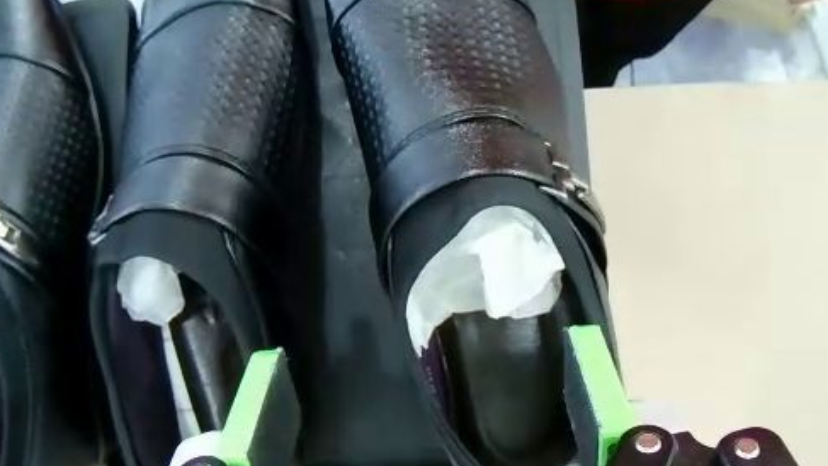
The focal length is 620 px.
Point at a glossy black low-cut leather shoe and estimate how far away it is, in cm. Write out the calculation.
Pixel: (441, 55)
Endpoints: (371, 218), (574, 174)
Size in pixels = sqrt((574 - 371)^2 + (218 - 174)^2) = 208 px
Actual size ≈ 6.6 cm
Distance from the camera = focal length * actual size / size in pixels = 620 * 6.6 / 208 = 19.7 cm
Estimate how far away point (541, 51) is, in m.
0.225
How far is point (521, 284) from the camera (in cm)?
17.6
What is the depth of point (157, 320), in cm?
23.1
